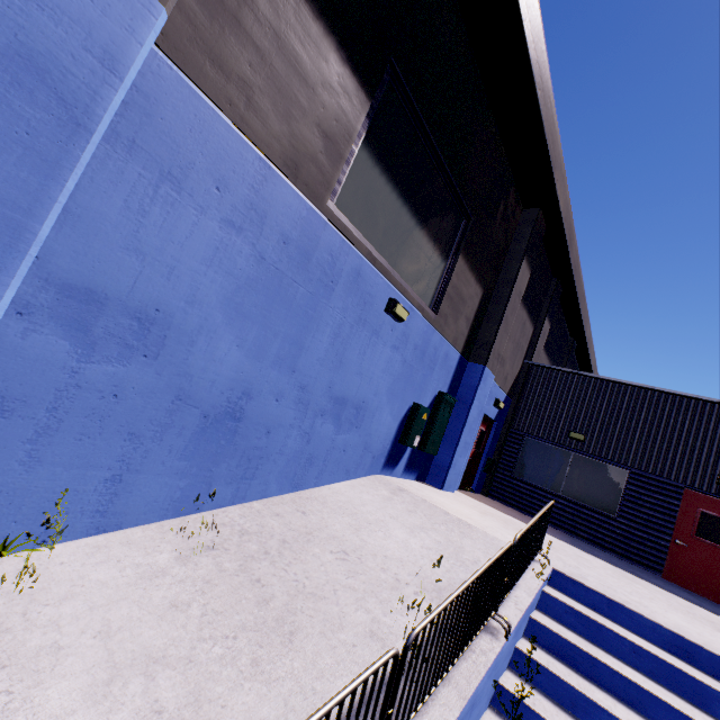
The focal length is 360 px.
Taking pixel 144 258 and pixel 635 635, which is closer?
pixel 144 258

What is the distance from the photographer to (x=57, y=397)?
11.0 feet

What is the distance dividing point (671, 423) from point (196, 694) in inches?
512

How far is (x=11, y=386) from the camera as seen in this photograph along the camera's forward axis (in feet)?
10.1

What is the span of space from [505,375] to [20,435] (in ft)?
38.5

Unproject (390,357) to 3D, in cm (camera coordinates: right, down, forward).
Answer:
(62, -6, 724)

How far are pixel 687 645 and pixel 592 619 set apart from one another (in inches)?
43.7

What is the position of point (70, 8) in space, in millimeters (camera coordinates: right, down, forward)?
(-2032, -2466, 2525)

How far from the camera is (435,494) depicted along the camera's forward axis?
27.2 feet

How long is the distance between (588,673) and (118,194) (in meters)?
7.27

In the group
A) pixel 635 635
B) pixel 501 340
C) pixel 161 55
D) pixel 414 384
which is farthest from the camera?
pixel 501 340

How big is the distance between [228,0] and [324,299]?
344cm

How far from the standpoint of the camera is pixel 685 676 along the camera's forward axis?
4.15 m

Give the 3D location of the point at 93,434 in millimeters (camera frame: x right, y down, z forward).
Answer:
(-2678, 753, 3623)

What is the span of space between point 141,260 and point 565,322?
17.6 meters

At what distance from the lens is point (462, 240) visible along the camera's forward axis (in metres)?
8.56

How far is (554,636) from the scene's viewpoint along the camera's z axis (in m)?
4.53

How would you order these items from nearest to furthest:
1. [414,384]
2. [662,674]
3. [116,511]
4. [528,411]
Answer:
[116,511], [662,674], [414,384], [528,411]

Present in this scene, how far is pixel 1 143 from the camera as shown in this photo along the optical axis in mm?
2418

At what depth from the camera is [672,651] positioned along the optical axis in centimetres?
460

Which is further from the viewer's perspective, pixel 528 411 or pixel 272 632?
pixel 528 411

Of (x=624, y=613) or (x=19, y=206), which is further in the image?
(x=624, y=613)

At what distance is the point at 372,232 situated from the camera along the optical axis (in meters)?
6.26
